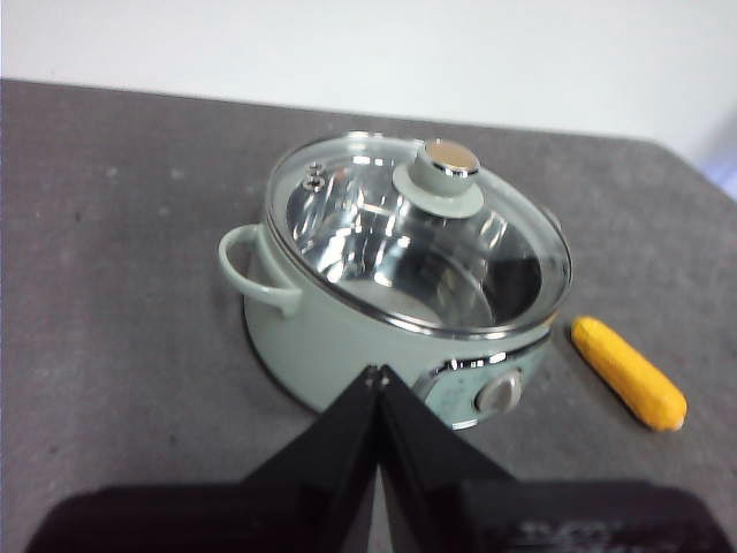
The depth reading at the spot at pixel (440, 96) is 0.861 m.
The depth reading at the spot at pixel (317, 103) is 0.806 m.
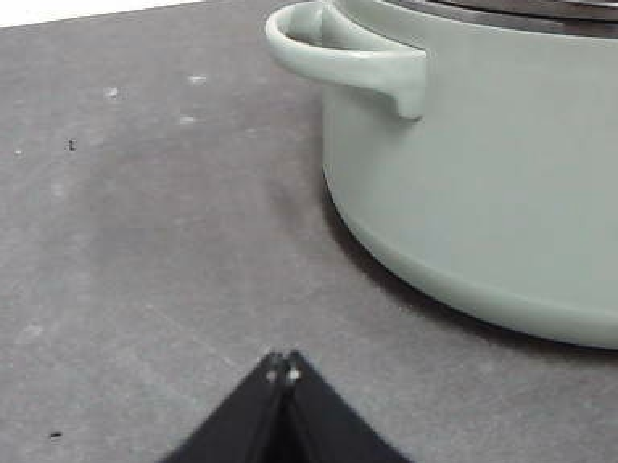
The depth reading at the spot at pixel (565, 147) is 0.230 m.
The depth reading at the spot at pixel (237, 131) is 0.476 m.
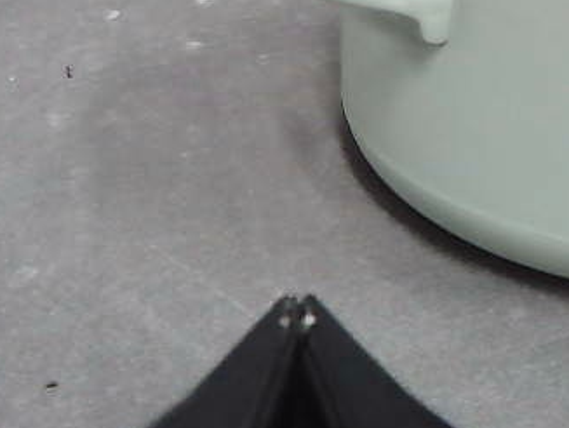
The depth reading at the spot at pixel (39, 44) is 0.510 m.
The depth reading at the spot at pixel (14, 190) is 0.379 m.
